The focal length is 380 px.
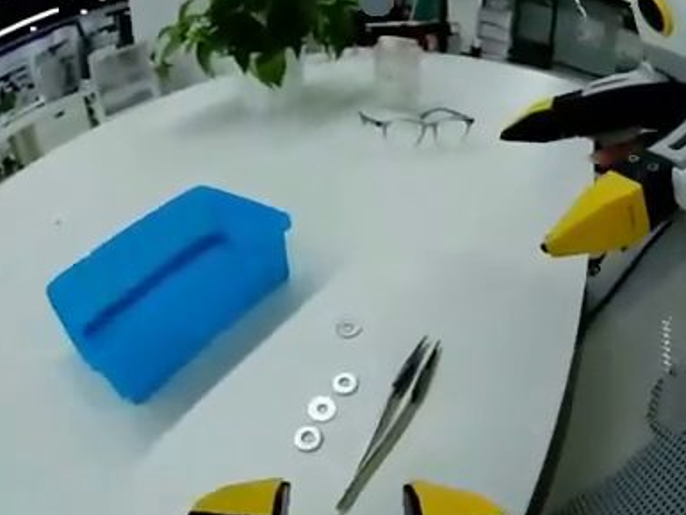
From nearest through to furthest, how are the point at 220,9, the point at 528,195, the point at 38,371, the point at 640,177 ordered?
1. the point at 640,177
2. the point at 38,371
3. the point at 528,195
4. the point at 220,9

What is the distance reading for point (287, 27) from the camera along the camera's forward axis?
1.772ft

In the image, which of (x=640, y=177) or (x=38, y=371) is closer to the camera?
(x=640, y=177)

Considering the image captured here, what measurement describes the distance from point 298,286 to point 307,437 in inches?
4.88

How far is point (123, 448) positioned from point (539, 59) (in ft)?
21.919

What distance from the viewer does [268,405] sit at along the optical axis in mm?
202

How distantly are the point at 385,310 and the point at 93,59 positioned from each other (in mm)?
2820

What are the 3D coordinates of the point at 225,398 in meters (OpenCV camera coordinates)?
(-0.071, 0.083, 0.206)

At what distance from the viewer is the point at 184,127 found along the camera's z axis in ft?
2.177

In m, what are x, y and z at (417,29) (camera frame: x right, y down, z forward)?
(0.335, -1.071, 1.495)

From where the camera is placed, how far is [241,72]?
0.616 metres

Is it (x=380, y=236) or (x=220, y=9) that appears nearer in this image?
(x=380, y=236)

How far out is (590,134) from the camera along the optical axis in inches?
7.61

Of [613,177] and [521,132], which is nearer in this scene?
[613,177]

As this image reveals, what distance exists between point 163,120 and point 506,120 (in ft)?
2.346

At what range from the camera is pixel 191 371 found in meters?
0.222

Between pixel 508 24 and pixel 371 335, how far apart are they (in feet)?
21.474

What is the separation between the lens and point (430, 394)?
0.203m

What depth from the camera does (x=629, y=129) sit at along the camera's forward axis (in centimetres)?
17.0

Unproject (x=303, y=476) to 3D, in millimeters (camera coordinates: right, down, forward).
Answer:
(-21, 111, 167)

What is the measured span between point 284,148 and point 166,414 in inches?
15.76

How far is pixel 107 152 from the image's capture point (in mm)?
619

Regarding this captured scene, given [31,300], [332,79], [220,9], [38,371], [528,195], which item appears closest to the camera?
[38,371]
